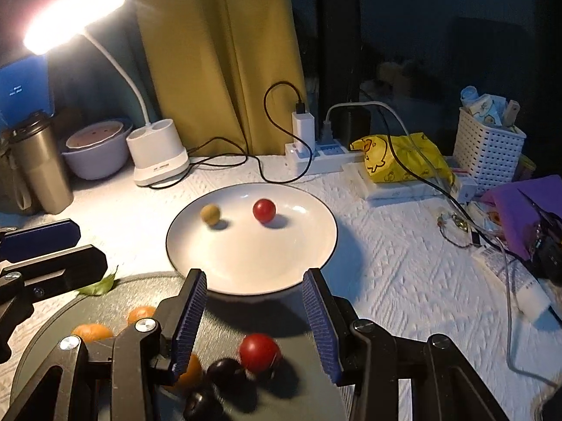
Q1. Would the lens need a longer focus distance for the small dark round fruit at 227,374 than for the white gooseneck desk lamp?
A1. no

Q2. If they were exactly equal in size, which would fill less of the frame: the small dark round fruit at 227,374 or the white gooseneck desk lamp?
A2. the white gooseneck desk lamp

